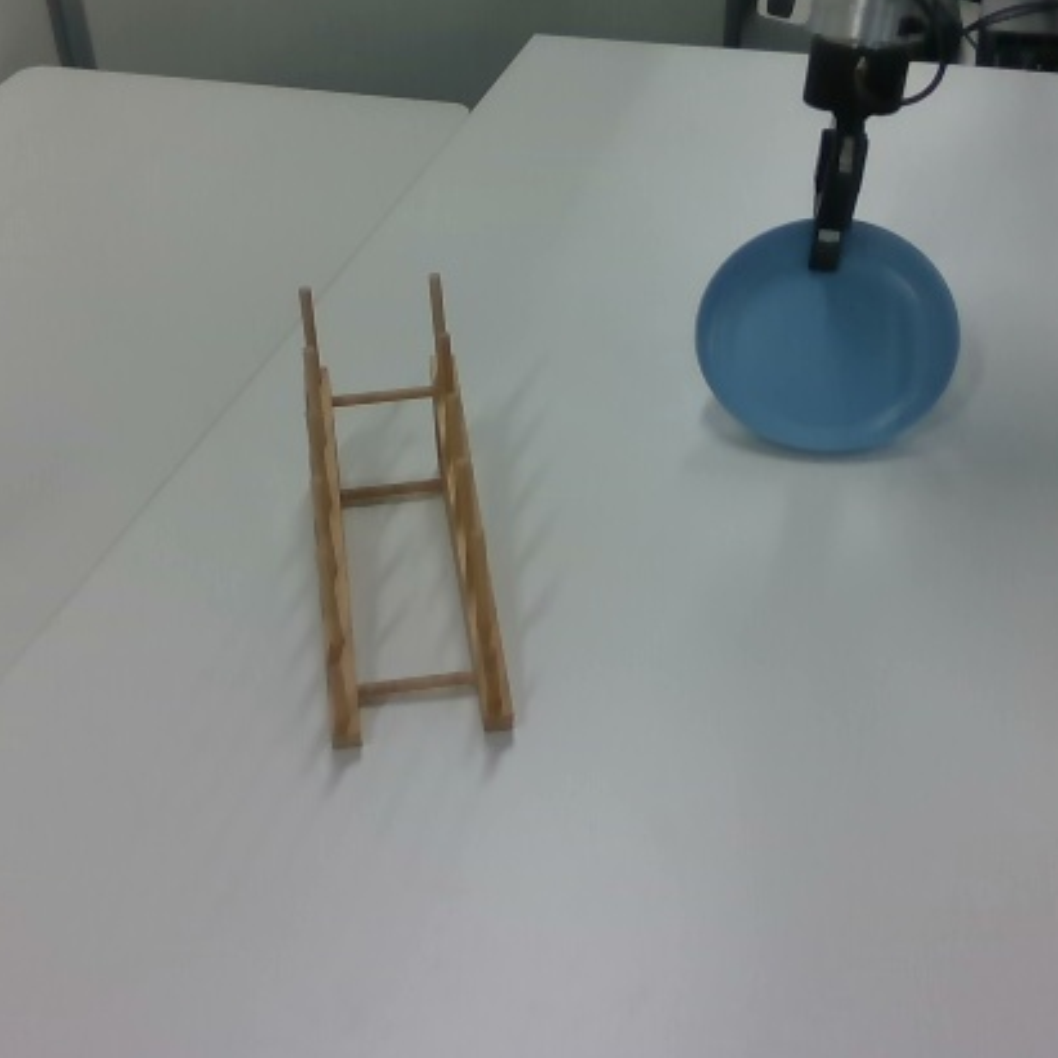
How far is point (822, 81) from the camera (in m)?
1.191
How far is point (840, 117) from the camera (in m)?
1.190
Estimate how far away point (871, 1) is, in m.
1.146
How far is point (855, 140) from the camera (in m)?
1.193
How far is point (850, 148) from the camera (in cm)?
119.2
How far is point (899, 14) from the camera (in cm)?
115.1
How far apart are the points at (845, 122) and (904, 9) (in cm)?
9.0
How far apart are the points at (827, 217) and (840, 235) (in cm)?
3.4
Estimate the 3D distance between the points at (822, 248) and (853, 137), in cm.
9.4
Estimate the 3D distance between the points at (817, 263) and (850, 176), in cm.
9.5
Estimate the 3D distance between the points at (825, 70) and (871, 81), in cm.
3.6
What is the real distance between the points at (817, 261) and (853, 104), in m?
0.132
